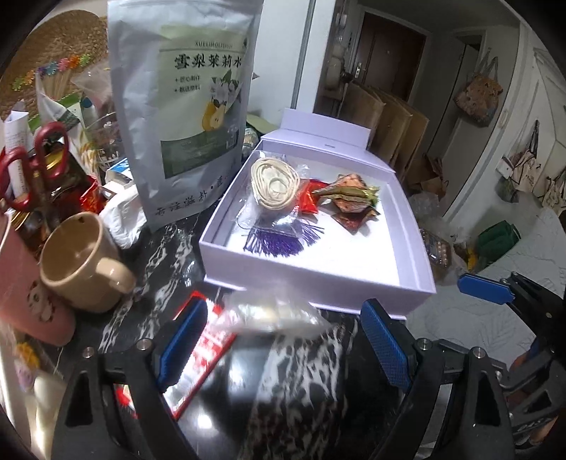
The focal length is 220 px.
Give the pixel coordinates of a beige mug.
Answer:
(81, 262)

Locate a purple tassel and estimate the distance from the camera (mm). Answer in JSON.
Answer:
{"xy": [279, 240], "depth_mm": 247}

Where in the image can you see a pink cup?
(25, 283)

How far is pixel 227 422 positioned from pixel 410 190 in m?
1.90

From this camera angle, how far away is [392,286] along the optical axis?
167 millimetres

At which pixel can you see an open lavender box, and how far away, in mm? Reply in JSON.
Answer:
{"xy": [311, 279], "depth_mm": 176}

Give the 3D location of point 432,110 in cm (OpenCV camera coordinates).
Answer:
(185.1, -158.1, 184.1)

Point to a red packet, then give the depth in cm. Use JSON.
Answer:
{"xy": [308, 198], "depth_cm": 27.2}

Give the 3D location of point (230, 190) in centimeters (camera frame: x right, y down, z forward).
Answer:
(-5.3, -5.1, 21.9)

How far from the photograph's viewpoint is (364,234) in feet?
0.93

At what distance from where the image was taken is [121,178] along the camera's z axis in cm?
21.2

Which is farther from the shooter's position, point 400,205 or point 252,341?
point 400,205

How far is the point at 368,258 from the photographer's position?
0.837 feet

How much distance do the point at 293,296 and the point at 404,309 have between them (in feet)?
0.41

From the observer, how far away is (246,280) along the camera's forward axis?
0.19 m

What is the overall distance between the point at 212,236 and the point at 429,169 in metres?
1.86

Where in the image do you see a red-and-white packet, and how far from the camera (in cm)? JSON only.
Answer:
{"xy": [208, 346], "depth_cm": 16.1}

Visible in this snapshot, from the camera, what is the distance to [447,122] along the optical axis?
1.58m

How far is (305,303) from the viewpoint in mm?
177

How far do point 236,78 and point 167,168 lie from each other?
13.6cm

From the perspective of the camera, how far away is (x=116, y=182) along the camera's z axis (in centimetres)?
21.2

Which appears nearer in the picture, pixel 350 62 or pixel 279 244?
pixel 279 244

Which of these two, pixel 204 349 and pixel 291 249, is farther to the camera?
pixel 291 249
